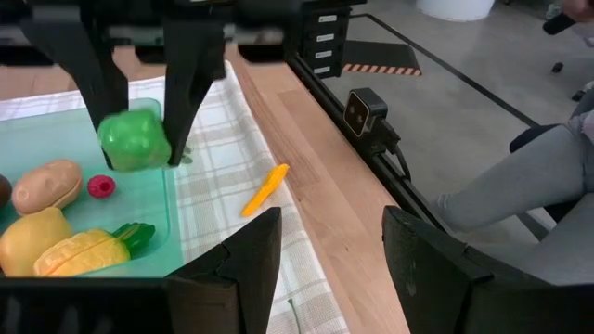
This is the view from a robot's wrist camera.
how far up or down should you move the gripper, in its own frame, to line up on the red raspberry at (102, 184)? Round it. Move 5 centimetres down.
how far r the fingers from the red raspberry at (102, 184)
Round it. The gap is 27 centimetres.
